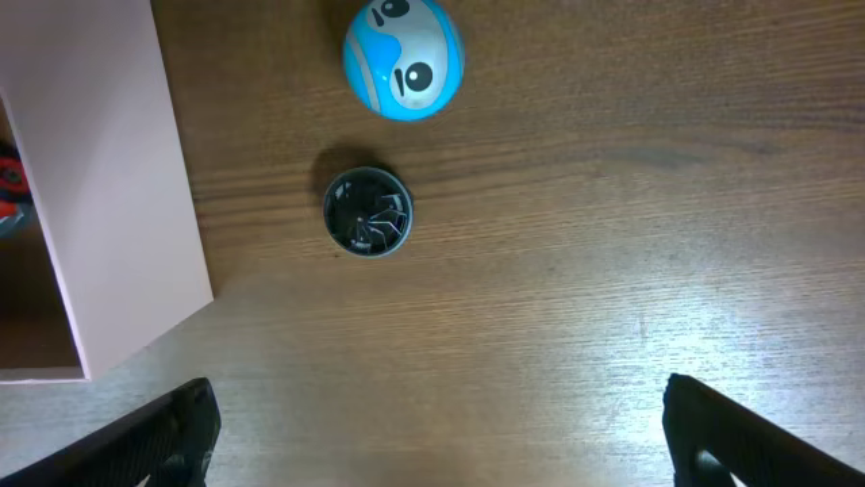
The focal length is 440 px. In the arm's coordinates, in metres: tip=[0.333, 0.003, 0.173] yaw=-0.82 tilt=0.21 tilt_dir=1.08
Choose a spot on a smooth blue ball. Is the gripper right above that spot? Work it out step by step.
Smooth blue ball: pixel (403, 56)
Where the gripper would land: (450, 231)
Offset right in the picture ≈ -0.021 m
Offset up in the picture ≈ 0.092 m
Picture right, in the arm's axes = (cos(yaw), sin(yaw)) = (cos(-0.82), sin(-0.82)) = (0.682, -0.731)
Picture up, in the arm's axes = (-sin(yaw), cos(yaw)) = (0.731, 0.682)
Move = offset right · picture right + offset up · picture up = -0.021 · (0.682, -0.731) + 0.092 · (0.731, 0.682) = (0.053, 0.078) m
Goal = tip + move = (0.333, 0.003) + (0.053, 0.078) = (0.386, 0.081) m
Distance to move = √(0.053² + 0.078²) = 0.094 m
Lined up (within 0.02 m)? 0.094 ≥ 0.02, so no
